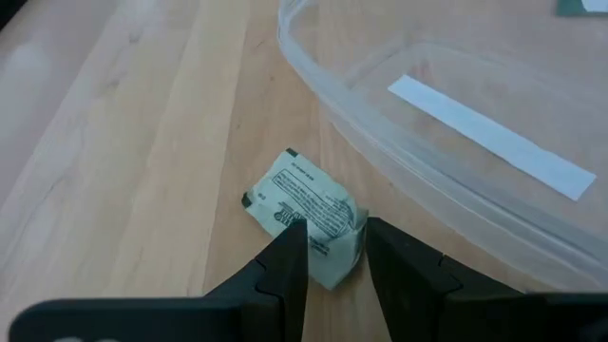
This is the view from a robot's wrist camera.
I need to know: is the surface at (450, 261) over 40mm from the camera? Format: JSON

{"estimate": true}

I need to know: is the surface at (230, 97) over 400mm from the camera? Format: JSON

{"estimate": false}

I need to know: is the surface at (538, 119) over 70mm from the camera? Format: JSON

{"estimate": true}

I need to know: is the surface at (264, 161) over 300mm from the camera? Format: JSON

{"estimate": false}

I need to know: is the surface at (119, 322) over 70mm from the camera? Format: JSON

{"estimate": false}

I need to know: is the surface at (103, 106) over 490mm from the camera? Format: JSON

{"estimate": false}

